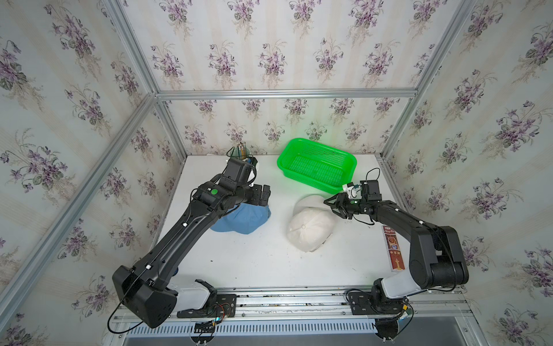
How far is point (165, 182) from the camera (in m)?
1.074
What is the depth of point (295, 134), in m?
1.170
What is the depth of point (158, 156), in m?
1.014
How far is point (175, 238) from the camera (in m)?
0.429
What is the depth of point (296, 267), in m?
0.845
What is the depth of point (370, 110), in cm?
107.4
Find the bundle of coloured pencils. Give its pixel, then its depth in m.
(241, 146), 1.022 m
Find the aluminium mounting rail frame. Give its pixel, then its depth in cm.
(265, 316), 73.1 cm
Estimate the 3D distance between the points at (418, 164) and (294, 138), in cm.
62.9
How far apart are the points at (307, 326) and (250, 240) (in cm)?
37.2
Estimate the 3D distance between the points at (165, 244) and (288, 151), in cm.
82.8
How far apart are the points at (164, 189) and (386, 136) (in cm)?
123.3
